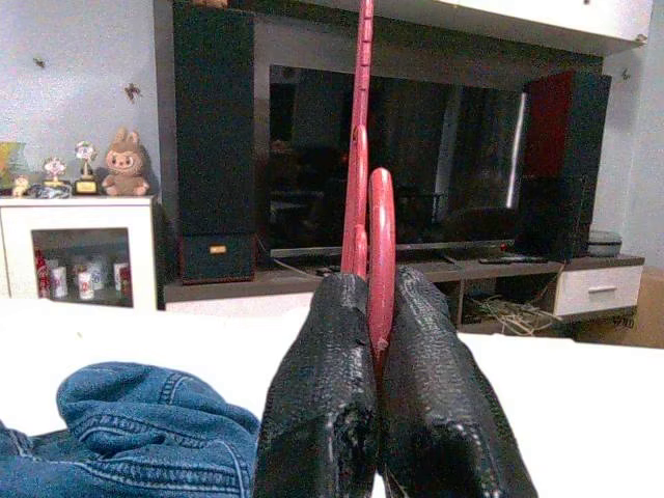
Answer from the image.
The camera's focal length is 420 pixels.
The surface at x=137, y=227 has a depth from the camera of 119.5 cm.
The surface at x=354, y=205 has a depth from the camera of 12.2 cm.
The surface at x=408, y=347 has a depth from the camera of 6.9 cm.
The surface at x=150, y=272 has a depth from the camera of 122.1 cm.
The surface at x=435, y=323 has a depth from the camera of 7.4 cm.
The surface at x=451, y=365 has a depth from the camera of 6.4 cm.
